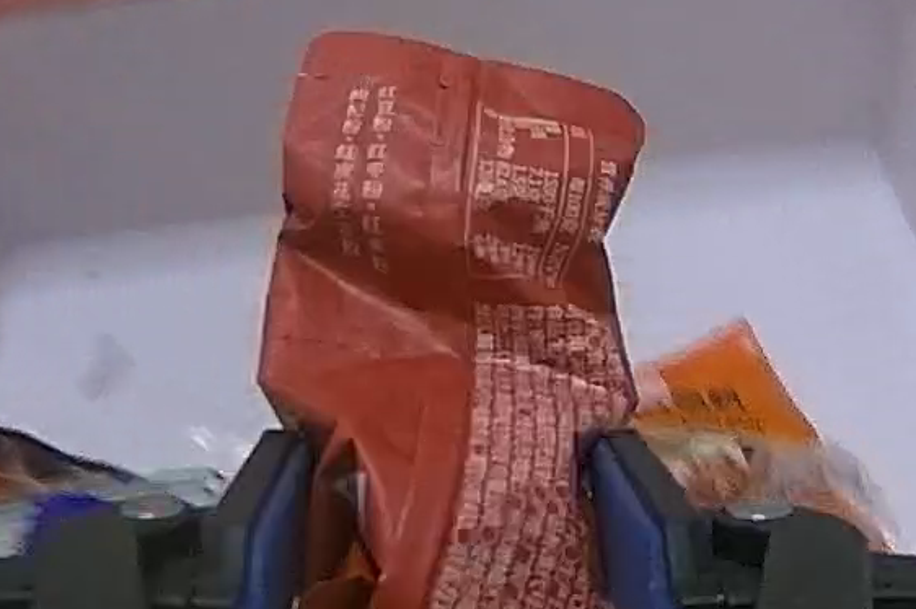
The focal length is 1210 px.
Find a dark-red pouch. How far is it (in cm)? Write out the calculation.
Location: (439, 318)
Edges: (275, 406), (619, 418)
Size in the image = √((619 − 275)² + (418 − 406)²) = 344 px
Real size ≈ 4.3 cm
Distance = focal length × real size ÷ size in the image = 1210 × 4.3 ÷ 344 = 15.1 cm
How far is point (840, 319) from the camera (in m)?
0.381
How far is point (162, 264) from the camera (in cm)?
42.8
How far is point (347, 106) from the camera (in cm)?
16.9
